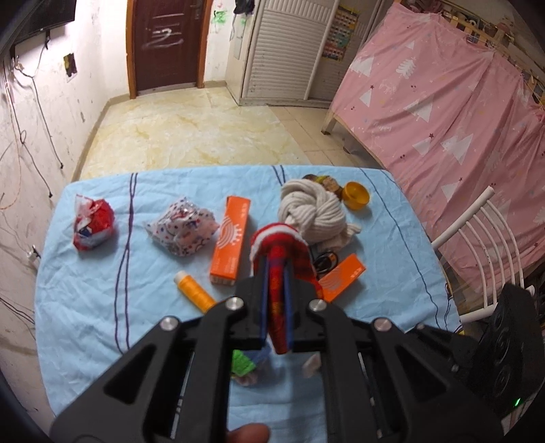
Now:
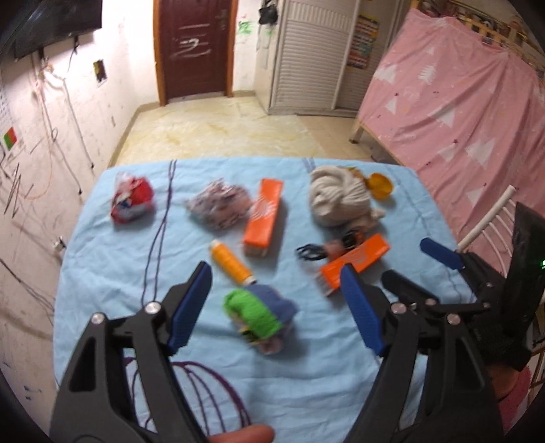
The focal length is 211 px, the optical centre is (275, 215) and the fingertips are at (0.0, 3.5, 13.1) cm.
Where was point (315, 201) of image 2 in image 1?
[286, 222]
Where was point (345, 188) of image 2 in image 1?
[319, 207]
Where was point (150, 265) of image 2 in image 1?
[118, 299]
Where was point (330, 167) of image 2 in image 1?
[303, 180]
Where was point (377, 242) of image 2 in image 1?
[352, 264]
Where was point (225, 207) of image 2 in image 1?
[189, 233]
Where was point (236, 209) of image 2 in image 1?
[201, 234]
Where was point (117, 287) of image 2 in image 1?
[89, 323]
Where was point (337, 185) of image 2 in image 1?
[309, 203]
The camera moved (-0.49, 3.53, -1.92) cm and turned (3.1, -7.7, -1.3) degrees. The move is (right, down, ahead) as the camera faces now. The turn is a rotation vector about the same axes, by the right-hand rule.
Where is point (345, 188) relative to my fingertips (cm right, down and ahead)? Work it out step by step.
In image 1: (319, 207)
Lens distortion: small
Corrected for the turn = (319, 207) rotated by (-3.1, 7.7, 1.3) degrees = (350, 220)
Shift in y = 220 - 188 = 32 px
Pixels from centre = 220 - 215 = 5 px
Depth = (focal length * move down - pixels from centre * move ahead) / shift = (211 * 3.53 - 5 * (-1.92)) / 32 = (744.83 - (-9.6)) / 32 = 754.43 / 32 = 23.6 cm
Right of the camera: about 8.3 cm
Down from the camera: about -3.1 cm
Offset = (right, down, depth) - fingertips = (8.3, -3.1, 23.6) - (0.0, 3.5, 13.1) = (8.3, -6.6, 10.5) cm
Between the fingers? no
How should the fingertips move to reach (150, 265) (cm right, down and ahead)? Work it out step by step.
In image 1: (118, 299)
Lens distortion: too large to triangulate
Depth: about 18.5 cm
Right of the camera: about -13.0 cm
Down from the camera: about 5.2 cm
Offset = (right, down, depth) - fingertips = (-13.0, 5.2, 18.5) - (0.0, 3.5, 13.1) = (-13.0, 1.7, 5.4) cm
Between the fingers? no
